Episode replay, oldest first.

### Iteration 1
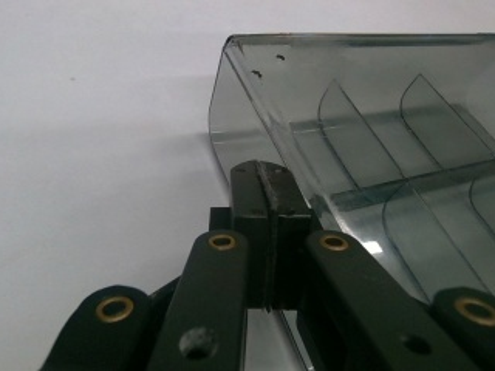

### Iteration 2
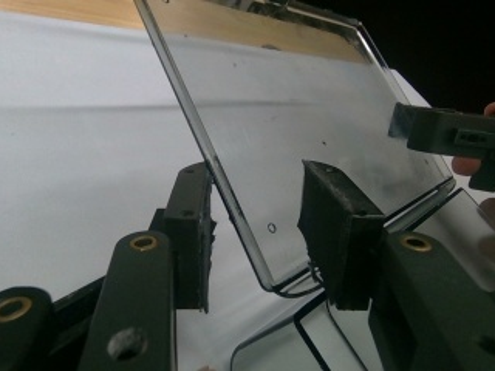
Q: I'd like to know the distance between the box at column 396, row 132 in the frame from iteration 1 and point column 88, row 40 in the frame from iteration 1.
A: About 0.184 metres.

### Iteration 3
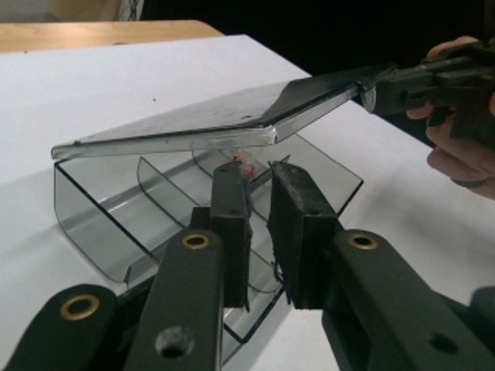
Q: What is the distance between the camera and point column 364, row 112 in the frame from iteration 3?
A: 0.526 metres from the camera.
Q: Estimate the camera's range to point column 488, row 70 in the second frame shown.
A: That's 0.817 metres.
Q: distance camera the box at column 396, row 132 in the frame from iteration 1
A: It's about 0.207 metres away.
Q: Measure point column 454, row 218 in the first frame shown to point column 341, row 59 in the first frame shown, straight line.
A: The distance is about 0.102 metres.
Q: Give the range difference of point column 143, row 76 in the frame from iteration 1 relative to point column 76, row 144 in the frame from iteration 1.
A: Something like 0.033 metres.
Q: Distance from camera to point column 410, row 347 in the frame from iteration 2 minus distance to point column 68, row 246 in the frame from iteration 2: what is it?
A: I'd say -0.045 metres.
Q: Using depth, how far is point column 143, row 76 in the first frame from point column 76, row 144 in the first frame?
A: The distance is about 0.055 metres.
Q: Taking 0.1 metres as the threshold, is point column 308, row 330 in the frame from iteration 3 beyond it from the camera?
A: Yes
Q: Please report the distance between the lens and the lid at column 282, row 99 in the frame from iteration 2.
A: Maybe 0.150 metres.
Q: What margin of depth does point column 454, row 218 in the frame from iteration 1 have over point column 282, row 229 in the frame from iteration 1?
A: I'd say 0.104 metres.
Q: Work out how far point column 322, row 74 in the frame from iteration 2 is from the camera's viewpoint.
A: It's roughly 0.185 metres from the lens.
